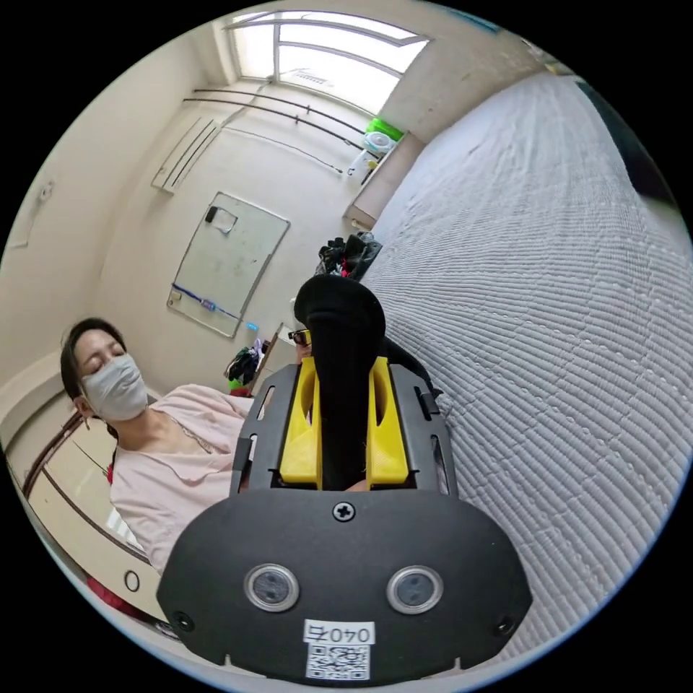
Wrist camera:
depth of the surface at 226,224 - 190.4 cm
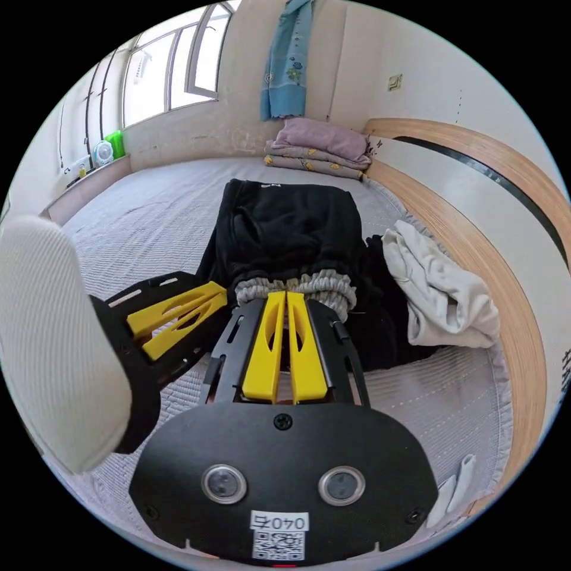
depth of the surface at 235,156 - 147.1 cm
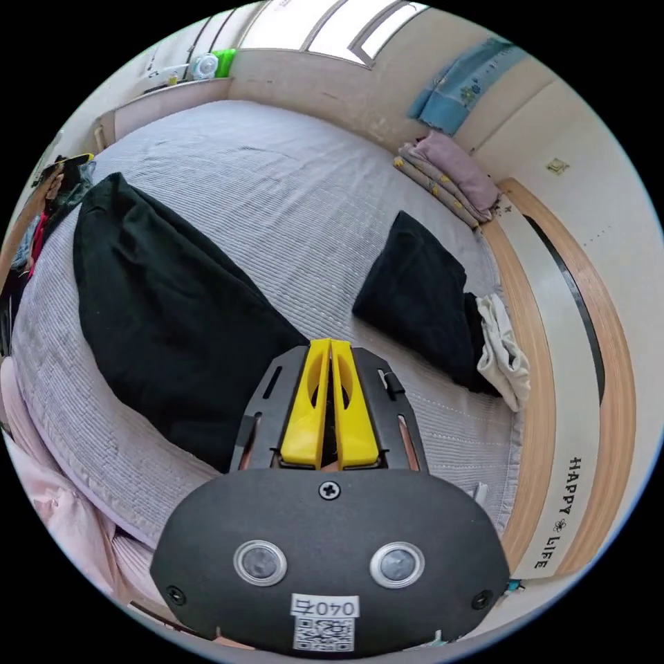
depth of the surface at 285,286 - 42.3 cm
